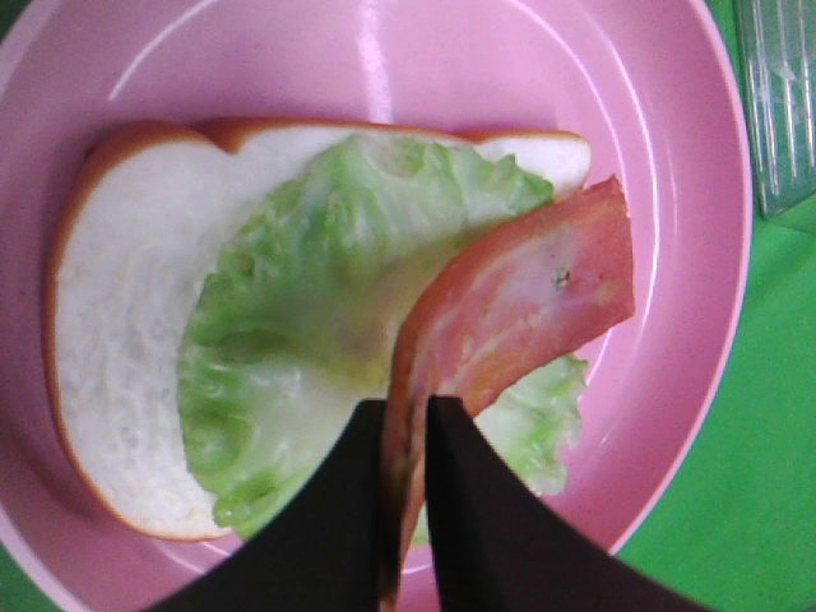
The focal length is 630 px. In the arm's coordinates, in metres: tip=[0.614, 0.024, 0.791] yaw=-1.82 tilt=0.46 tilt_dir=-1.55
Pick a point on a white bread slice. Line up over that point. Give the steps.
White bread slice: pixel (162, 191)
Where the gripper would land: (351, 388)
Offset right in the picture ≈ -0.036 m
Offset up in the picture ≈ 0.045 m
Picture right, in the arm's axes = (cos(yaw), sin(yaw)) = (cos(-1.82), sin(-1.82)) = (-0.247, -0.969)
Picture up, in the arm's axes = (-sin(yaw), cos(yaw)) = (0.969, -0.247)
Move = offset right × picture right + offset up × picture up = -0.036 × (-0.247, -0.969) + 0.045 × (0.969, -0.247) = (0.052, 0.024) m
Target = tip + move = (0.614, 0.024) + (0.052, 0.024) = (0.666, 0.048) m
Distance to move = √(0.052² + 0.024²) = 0.057 m
Lined up before moving (within 0.02 m)? 0.057 ≥ 0.02, so no
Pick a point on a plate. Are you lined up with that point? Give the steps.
Plate: pixel (630, 75)
Where the gripper would land: (351, 388)
Offset right in the picture ≈ 0.094 m
Offset up in the picture ≈ 0.074 m
Picture right, in the arm's axes = (cos(yaw), sin(yaw)) = (cos(-1.82), sin(-1.82)) = (-0.247, -0.969)
Picture up, in the arm's axes = (-sin(yaw), cos(yaw)) = (0.969, -0.247)
Move = offset right × picture right + offset up × picture up = 0.094 × (-0.247, -0.969) + 0.074 × (0.969, -0.247) = (0.048, -0.109) m
Target = tip + move = (0.614, 0.024) + (0.048, -0.109) = (0.662, -0.085) m
Distance to move = √(0.048² + (-0.109)²) = 0.119 m
Lined up (within 0.02 m)? 0.119 ≥ 0.02, so no
